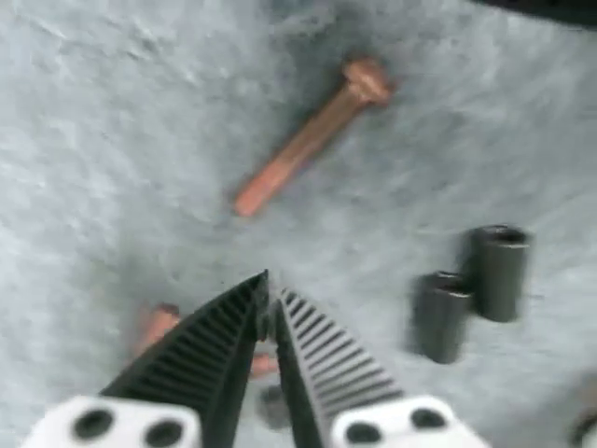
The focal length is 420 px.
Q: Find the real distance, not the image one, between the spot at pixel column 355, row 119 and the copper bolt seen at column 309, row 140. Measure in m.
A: 0.019
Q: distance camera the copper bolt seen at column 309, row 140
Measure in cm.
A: 15.3
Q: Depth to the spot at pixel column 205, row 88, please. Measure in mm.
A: 154
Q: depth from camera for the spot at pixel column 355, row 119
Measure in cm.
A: 15.3
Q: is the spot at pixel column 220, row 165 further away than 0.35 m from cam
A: no
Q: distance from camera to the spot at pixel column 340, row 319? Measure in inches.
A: 7.4
